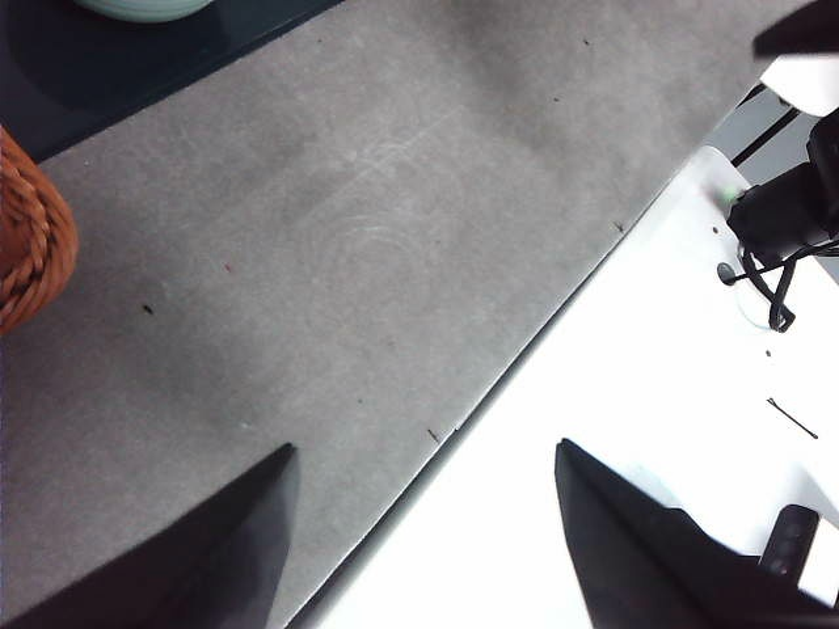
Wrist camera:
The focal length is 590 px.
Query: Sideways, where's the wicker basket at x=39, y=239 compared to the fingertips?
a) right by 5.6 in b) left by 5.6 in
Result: b) left by 5.6 in
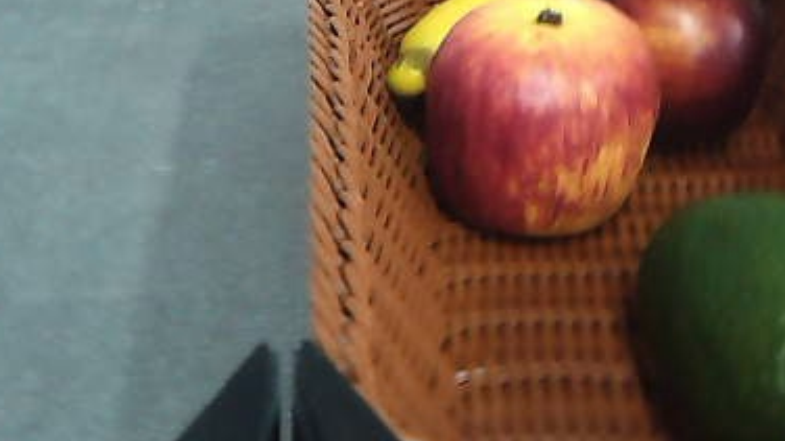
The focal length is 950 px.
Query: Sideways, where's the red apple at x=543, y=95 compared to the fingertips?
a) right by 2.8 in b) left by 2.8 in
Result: a) right by 2.8 in
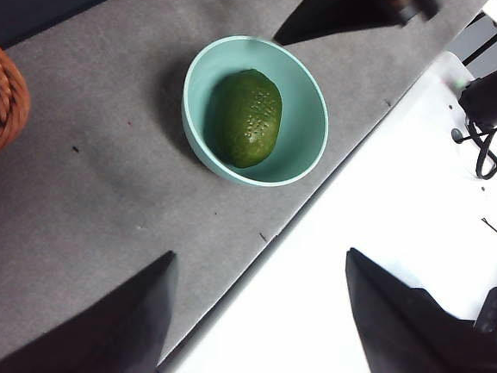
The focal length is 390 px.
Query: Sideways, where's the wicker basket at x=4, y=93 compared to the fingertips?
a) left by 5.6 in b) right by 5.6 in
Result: a) left by 5.6 in
